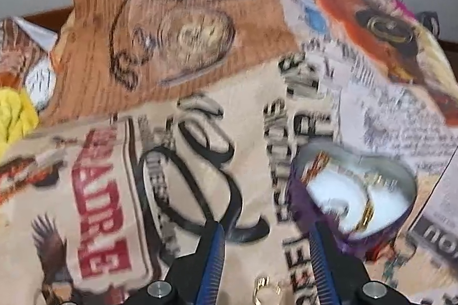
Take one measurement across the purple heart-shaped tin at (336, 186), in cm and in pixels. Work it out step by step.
Actual span ≈ 9.2 cm
Endpoints: (292, 164), (404, 221)
Span in the image = √((404 − 292)² + (221 − 164)²) = 126 px
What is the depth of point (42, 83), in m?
0.457
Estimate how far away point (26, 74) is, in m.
0.501
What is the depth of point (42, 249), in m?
0.186
